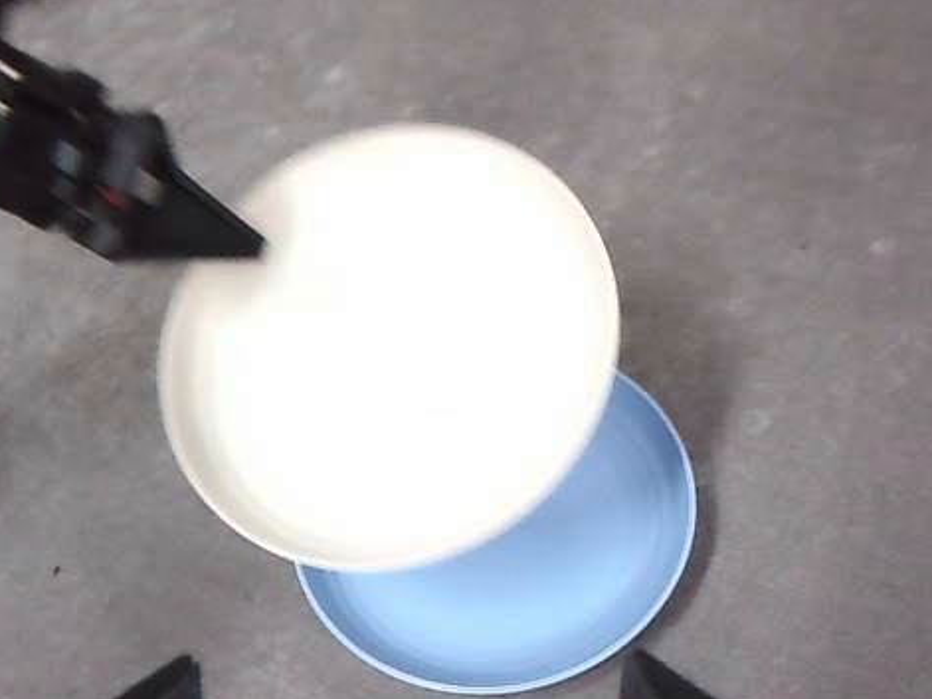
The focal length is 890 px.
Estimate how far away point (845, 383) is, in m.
0.467
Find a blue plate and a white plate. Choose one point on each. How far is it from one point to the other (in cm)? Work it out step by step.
Blue plate: at (523, 610), depth ≈ 42.9 cm
White plate: at (382, 387), depth ≈ 38.2 cm
Gap across the image ≈ 12.3 cm
Depth gap = 42.9 − 38.2 = 4.7 cm
Total distance = √(gap across the image² + depth gap²) = √(12.3² + 4.7²) = 13.2 cm
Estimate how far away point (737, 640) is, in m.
0.407
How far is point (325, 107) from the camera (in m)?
0.676
